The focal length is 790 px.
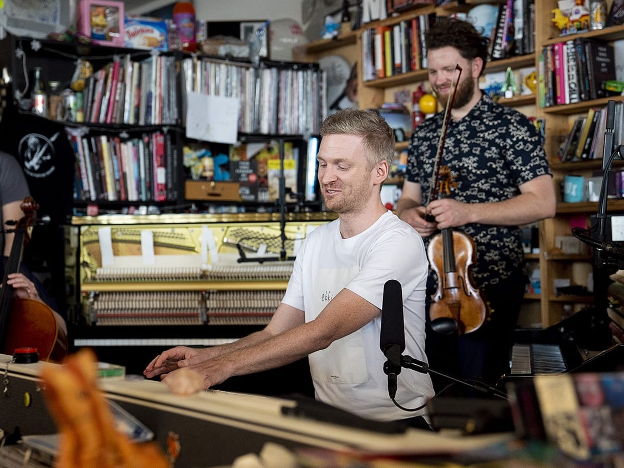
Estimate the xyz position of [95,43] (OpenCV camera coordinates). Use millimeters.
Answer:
(-1392, -1226, 5096)

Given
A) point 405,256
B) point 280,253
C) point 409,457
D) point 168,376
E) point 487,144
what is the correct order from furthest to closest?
1. point 280,253
2. point 487,144
3. point 405,256
4. point 168,376
5. point 409,457

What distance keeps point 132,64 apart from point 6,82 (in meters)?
0.78

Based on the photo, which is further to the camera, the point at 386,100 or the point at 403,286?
the point at 386,100

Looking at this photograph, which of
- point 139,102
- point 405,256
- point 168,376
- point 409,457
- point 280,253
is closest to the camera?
point 409,457

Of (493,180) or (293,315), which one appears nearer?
(293,315)

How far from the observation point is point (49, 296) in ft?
10.3

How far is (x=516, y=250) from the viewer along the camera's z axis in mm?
2925

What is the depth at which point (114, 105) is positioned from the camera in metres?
5.15

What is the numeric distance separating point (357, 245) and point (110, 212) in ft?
11.3

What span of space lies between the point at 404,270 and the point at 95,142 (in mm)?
3548

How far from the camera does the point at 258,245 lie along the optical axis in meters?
3.89

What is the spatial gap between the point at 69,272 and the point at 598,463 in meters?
3.40

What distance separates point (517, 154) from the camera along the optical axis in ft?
9.54

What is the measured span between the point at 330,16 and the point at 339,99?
661 millimetres

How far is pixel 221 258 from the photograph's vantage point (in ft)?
12.7

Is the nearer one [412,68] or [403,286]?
[403,286]

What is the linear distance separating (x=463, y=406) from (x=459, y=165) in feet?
6.97

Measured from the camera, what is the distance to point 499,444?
2.71ft

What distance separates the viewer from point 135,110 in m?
5.19

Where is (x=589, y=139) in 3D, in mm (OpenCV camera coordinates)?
(1560, -533, 4451)

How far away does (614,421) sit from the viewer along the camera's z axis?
0.82 metres

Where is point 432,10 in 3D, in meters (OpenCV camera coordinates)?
(0.80, -1.49, 5.30)
